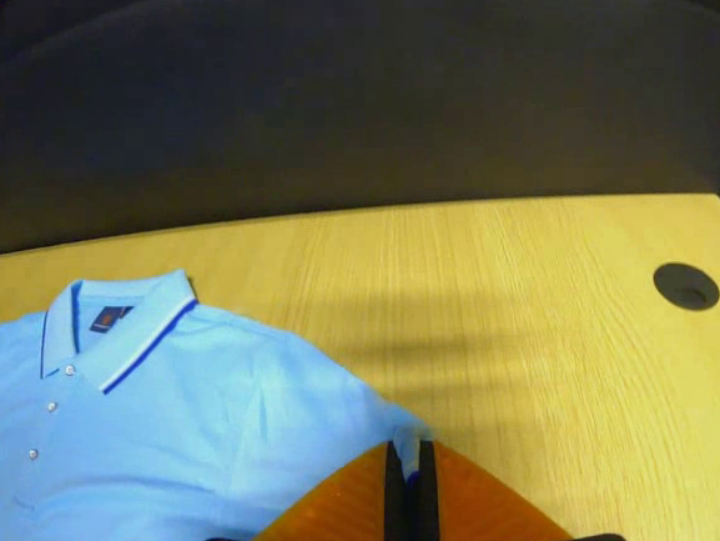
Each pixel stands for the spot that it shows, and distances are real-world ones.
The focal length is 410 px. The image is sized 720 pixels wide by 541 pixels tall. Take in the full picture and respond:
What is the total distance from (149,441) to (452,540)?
20.2cm

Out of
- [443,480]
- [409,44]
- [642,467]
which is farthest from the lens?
[409,44]

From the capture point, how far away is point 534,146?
0.941 feet

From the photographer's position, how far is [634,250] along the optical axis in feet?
0.87

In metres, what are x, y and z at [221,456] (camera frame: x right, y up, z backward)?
(-0.080, -0.117, -0.193)

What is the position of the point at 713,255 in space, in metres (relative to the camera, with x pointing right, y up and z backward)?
(0.293, 0.014, -0.240)

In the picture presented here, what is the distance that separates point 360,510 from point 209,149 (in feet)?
1.00

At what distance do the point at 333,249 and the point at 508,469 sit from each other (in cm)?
23.3

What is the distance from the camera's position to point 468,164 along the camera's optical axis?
1.017 feet

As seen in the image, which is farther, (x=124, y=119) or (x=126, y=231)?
(x=126, y=231)

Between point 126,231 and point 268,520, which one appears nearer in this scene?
point 268,520

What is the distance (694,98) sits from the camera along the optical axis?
8.29 inches

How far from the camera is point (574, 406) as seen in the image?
180mm

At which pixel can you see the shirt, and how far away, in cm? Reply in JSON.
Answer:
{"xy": [272, 411], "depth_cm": 21.5}

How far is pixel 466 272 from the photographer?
283 mm

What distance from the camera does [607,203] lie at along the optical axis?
320 millimetres

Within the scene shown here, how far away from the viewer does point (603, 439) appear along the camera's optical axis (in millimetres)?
160

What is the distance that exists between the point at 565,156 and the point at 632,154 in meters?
0.07
